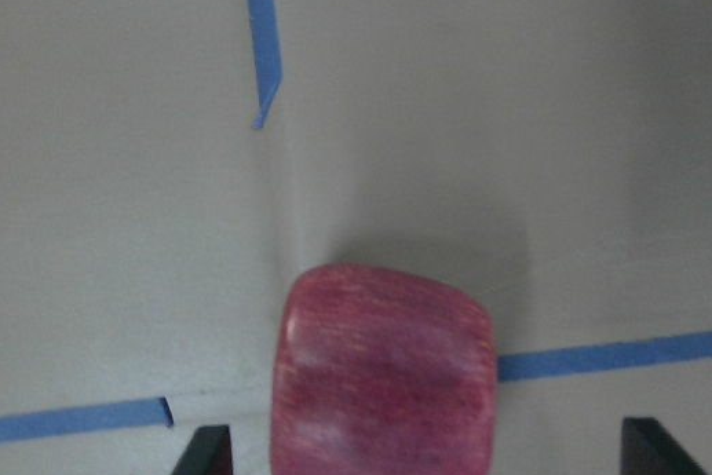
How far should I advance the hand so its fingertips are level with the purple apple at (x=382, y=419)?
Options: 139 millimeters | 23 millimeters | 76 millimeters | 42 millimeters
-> 23 millimeters
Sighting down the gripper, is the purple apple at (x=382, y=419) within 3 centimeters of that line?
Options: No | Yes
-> Yes
